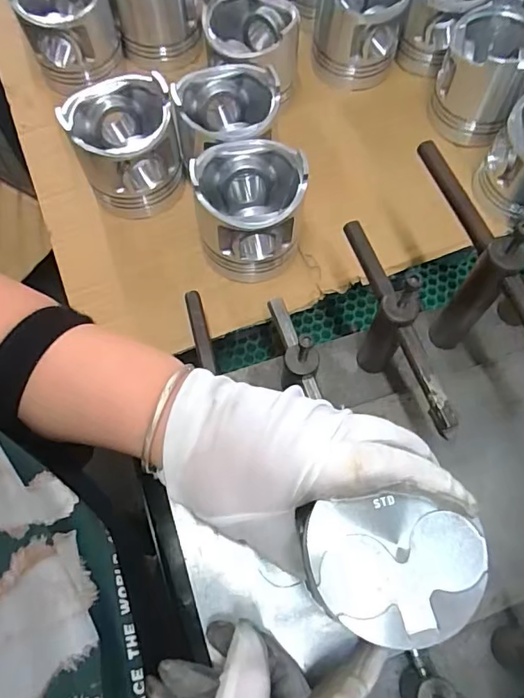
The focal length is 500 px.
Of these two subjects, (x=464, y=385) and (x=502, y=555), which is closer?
(x=502, y=555)

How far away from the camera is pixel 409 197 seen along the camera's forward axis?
0.444m

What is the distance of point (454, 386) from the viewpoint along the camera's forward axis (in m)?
0.357

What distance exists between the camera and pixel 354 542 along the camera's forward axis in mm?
231

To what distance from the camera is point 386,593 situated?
0.223m

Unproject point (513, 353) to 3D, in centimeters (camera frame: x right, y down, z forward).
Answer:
(18.9, 0.4, 37.2)

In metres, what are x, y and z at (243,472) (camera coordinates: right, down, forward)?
(-0.009, 0.060, 0.240)

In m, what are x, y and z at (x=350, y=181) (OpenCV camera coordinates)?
(0.083, -0.157, 0.469)

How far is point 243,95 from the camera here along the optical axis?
44.2 cm

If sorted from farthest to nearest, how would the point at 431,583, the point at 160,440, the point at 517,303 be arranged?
the point at 517,303, the point at 160,440, the point at 431,583

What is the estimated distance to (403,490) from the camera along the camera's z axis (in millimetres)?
225

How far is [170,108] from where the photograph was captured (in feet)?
1.287

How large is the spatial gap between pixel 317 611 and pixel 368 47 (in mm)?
483

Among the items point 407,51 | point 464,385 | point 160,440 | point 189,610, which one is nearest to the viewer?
point 160,440

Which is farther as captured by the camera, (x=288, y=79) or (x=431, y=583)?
(x=288, y=79)

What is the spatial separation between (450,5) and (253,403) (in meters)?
0.445

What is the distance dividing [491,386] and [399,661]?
19.3 centimetres

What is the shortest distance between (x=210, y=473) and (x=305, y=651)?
0.134m

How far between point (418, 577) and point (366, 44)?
46.2 centimetres

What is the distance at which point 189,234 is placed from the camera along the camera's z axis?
0.441 metres

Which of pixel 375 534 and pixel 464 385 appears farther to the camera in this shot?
pixel 464 385

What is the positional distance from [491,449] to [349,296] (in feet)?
0.773

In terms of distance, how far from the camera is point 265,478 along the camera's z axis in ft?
0.784
